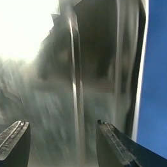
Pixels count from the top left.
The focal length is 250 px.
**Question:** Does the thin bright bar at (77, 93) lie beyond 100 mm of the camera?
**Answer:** yes

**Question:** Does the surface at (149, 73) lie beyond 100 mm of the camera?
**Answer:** yes

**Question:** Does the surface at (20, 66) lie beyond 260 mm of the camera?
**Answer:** no

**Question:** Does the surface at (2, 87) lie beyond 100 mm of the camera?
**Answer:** yes

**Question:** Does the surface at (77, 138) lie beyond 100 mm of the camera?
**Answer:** yes

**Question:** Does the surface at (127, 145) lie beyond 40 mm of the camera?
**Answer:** yes

